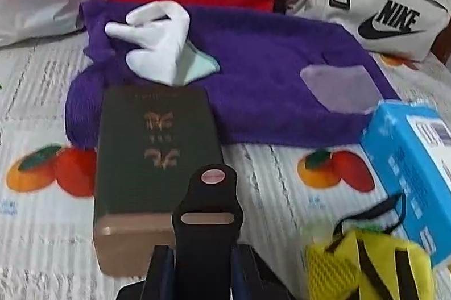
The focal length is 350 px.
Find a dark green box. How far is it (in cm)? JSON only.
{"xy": [155, 159], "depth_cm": 20.4}
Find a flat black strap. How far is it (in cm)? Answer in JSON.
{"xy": [206, 210], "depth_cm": 13.4}
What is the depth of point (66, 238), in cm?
22.6
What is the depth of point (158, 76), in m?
0.324
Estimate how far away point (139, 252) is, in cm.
19.2
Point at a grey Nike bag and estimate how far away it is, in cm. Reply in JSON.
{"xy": [371, 0], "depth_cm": 42.9}
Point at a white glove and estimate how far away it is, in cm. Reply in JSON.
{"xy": [158, 40], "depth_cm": 34.1}
